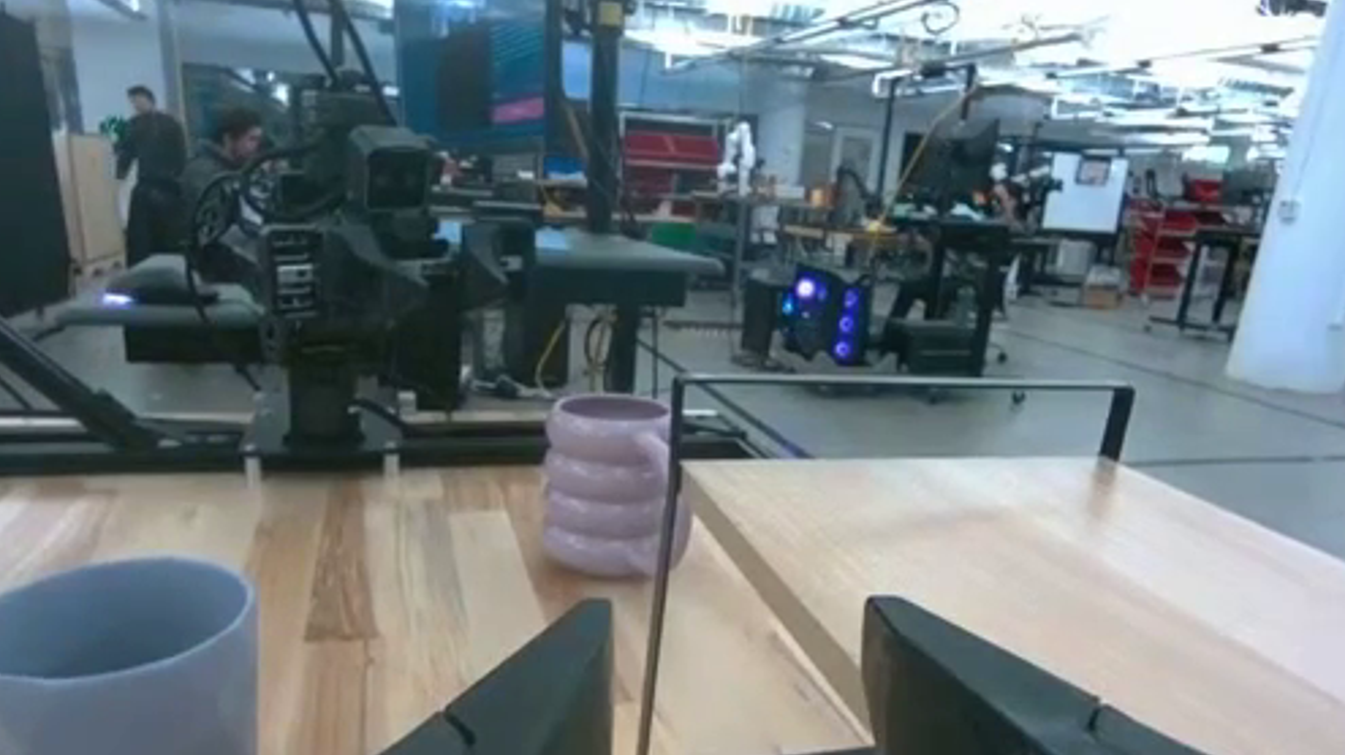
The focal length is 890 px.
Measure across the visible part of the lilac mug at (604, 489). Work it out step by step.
Real size ≈ 12.1 cm
Edges: (601, 574), (609, 395)
Size in the image = √((609 - 601)² + (574 - 395)²) = 179 px
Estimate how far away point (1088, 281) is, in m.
5.939
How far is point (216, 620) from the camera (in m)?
0.332
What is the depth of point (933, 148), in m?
4.639
